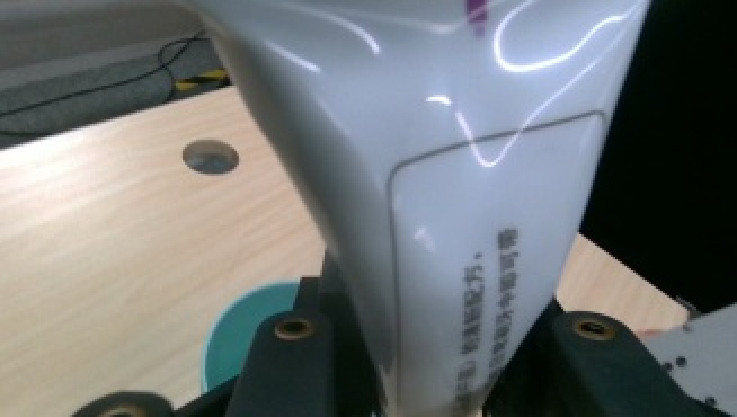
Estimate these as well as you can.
The camera's distance to the point at x=136, y=289 comes out to 32.9 cm.
A straight line from the point at x=415, y=161 to the point at x=447, y=185 would be 0.5 cm long.
Of the two, the point at x=720, y=156 and the point at x=447, y=185, the farther is the point at x=720, y=156.
